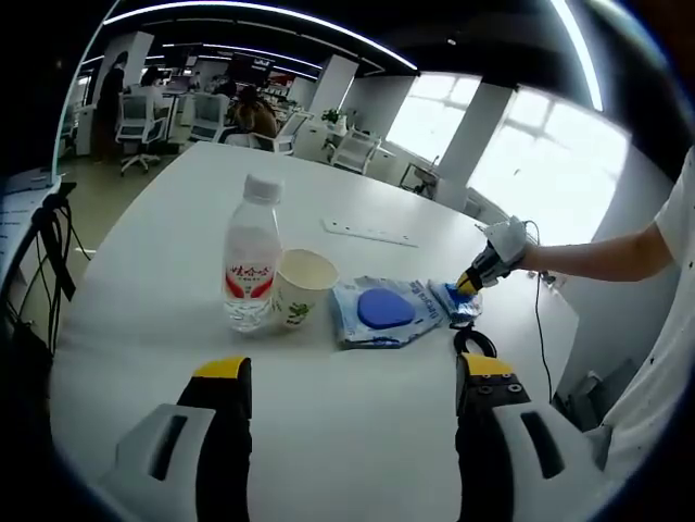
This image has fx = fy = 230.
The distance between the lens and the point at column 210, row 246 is 31.4 centimetres.
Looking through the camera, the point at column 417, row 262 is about 55.8 centimetres away.
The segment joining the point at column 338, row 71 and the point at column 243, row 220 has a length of 605.5 centimetres.
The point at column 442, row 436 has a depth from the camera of 20.7 centimetres.
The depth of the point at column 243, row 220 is 16.5 centimetres.
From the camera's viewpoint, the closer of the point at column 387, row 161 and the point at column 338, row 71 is the point at column 387, row 161.
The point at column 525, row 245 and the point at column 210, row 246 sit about 54.1 centimetres from each other.
